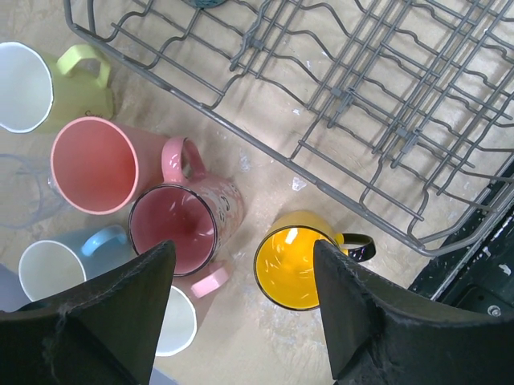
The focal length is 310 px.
[request] Could a small rightward step, from the camera's view, help line the gripper up with the pink mug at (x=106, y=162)?
[reply] No.
[request] A graduated filter darkens the photo progressively toward its top edge. Which of the pink mug or the blue handle gets darkened more?
[reply] The pink mug.
[request] If the blue handle were shoved to the right across the picture, would it head toward the middle or the edge?
[reply] The middle.
[request] Which half, bottom or top, does the blue handle occupy after the frame is given a three-quarter turn clockwise?
[reply] Bottom.
